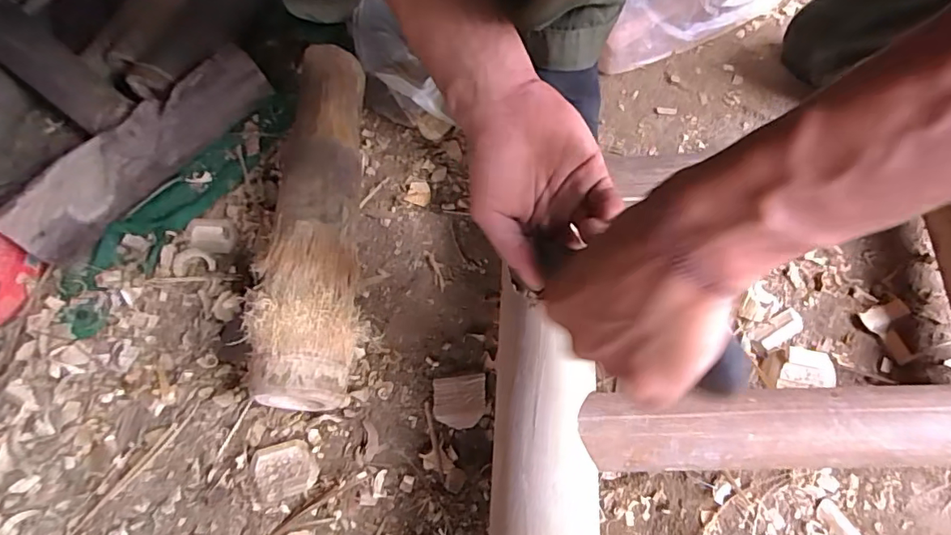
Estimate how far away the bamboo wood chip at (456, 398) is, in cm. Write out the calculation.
Edge pixels: (460, 375), (460, 429)
Real size: about 4.8 cm
Apparent size = 429 - 375 = 54 px
Focal length: about 510 px
Depth = focal length * real size / apparent size = 510 * 4.8 / 54 = 45.3 cm
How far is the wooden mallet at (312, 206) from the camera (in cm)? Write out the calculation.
Edge pixels: (312, 45), (303, 412)
Real size: about 34.5 cm
Apparent size = sqrt((312 - 303)^2 + (412 - 45)^2) = 367 px
Depth = focal length * real size / apparent size = 510 * 34.5 / 367 = 47.9 cm
